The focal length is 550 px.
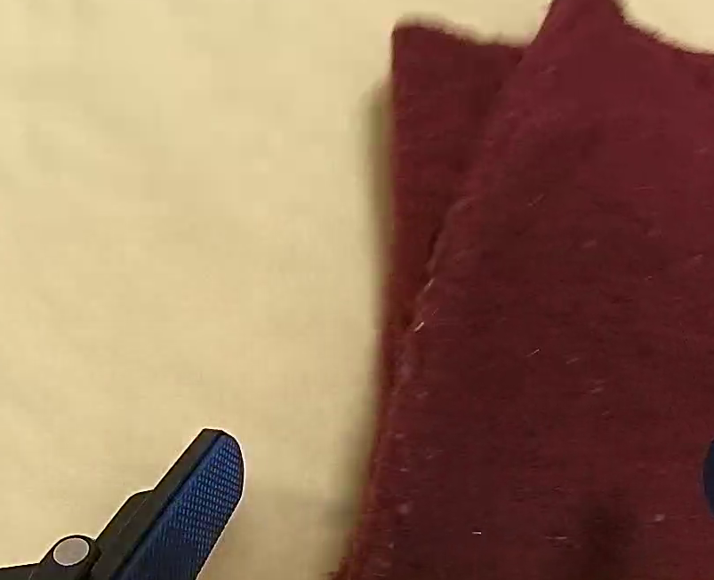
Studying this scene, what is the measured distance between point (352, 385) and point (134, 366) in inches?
2.80

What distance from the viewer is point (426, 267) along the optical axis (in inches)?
6.39

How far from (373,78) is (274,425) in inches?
5.10

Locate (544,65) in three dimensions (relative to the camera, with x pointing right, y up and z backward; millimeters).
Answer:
(63, 79, -172)

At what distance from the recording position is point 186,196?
7.21 inches

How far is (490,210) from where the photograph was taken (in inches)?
6.29

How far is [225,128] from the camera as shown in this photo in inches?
7.52

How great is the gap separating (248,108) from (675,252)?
15.9 centimetres

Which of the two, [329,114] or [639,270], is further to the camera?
[329,114]

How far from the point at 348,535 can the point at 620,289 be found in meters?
0.113

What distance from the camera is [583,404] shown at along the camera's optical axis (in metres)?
0.147

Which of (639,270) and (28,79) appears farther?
(28,79)

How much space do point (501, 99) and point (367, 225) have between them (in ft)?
0.207

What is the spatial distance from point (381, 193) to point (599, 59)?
3.73 inches

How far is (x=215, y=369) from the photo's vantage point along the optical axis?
6.59 inches

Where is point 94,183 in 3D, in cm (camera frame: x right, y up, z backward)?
(-9.8, 3.7, -18.4)

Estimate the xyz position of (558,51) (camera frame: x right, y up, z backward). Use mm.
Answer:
(69, 86, -173)

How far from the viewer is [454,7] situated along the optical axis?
0.694ft

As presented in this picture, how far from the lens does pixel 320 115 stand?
194 millimetres

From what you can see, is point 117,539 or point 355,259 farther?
point 355,259

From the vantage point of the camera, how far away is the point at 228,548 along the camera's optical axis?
0.501 ft

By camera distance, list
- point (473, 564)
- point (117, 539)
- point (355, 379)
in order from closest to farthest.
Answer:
point (117, 539) < point (473, 564) < point (355, 379)

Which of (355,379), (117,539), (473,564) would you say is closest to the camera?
(117,539)
